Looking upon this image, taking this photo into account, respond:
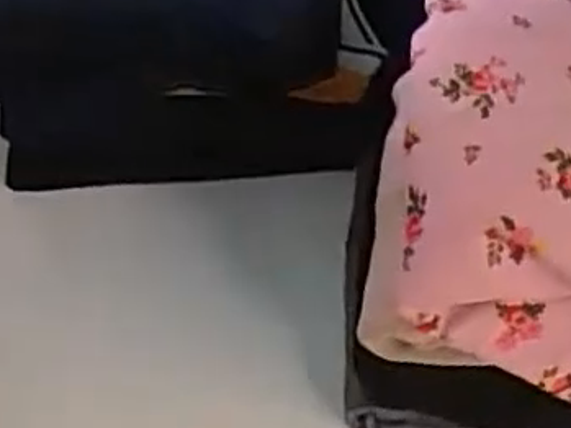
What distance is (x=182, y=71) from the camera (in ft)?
2.013

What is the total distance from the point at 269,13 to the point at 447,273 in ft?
0.675

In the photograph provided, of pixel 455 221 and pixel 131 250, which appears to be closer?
pixel 455 221

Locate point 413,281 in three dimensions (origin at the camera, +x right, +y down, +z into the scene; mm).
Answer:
(56, 30, 446)

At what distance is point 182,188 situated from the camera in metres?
0.696

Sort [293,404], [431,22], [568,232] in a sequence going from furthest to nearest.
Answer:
1. [293,404]
2. [431,22]
3. [568,232]

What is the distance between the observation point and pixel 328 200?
677 mm

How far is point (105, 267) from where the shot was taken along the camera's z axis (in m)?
0.692

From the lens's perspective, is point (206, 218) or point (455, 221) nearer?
point (455, 221)

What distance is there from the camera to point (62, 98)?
0.638m

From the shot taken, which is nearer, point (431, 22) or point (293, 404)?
point (431, 22)

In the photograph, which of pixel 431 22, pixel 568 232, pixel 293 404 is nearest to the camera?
pixel 568 232

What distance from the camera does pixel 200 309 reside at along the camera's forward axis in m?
0.688

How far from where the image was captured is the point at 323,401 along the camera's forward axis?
0.670 meters

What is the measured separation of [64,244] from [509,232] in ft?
1.166

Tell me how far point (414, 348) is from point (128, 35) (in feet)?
0.817

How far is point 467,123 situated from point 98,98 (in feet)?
0.889

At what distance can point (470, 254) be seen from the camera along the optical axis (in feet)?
1.431

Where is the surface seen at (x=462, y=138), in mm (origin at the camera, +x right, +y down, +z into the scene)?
(79, -34, 451)

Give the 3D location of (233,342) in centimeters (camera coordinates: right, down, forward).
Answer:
(-3.3, 8.3, 68.2)

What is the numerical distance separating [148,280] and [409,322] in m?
0.270

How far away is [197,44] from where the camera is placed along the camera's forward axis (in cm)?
59.3

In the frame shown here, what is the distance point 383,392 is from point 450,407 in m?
0.036
